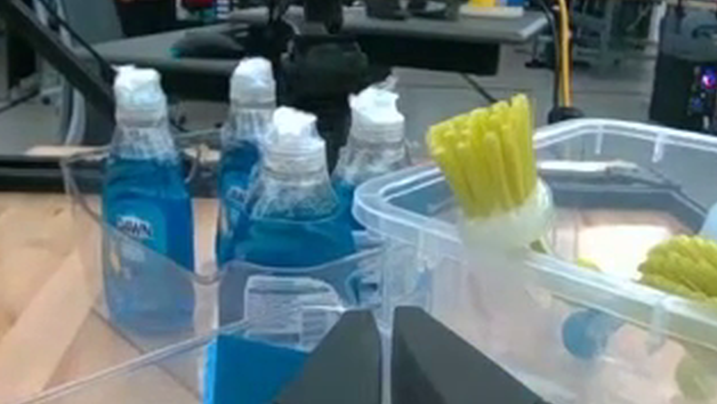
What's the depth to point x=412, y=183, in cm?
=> 34.3 centimetres
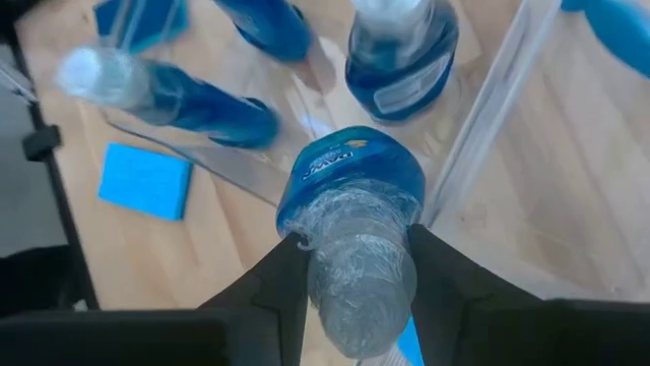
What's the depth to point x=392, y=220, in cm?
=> 10.0 centimetres
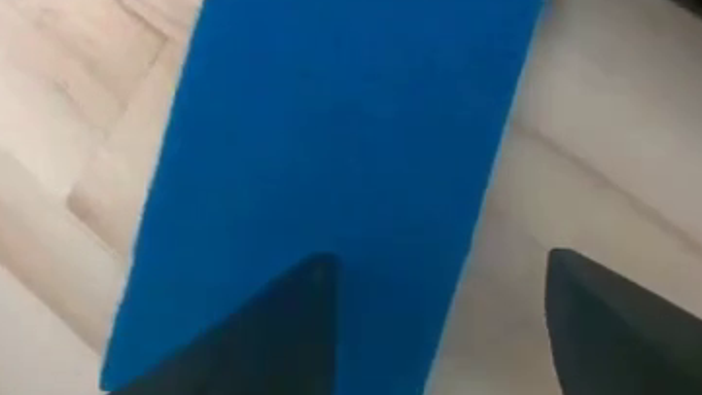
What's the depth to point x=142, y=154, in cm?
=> 14.5 centimetres
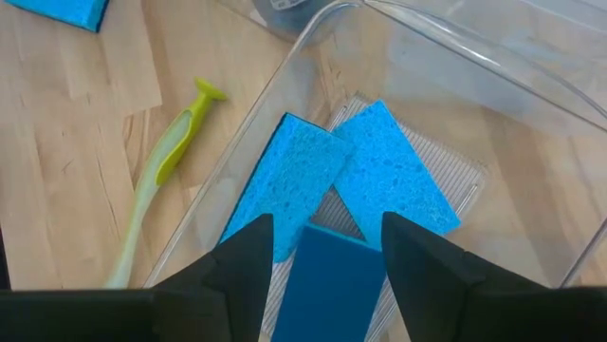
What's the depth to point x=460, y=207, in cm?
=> 22.7 centimetres
